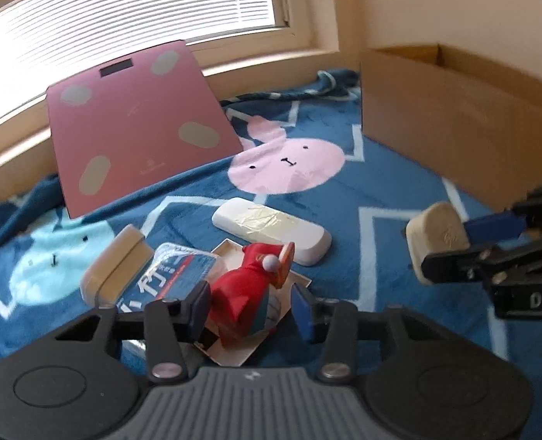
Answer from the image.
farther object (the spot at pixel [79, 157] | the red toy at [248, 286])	the spot at pixel [79, 157]
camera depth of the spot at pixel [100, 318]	0.080 metres
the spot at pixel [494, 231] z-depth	0.147 metres
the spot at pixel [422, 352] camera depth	0.064 metres
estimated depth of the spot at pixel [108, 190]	0.329 metres
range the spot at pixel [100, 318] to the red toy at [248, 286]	0.089 metres
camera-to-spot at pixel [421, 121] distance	0.292 metres
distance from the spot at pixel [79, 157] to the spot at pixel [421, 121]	0.442 metres
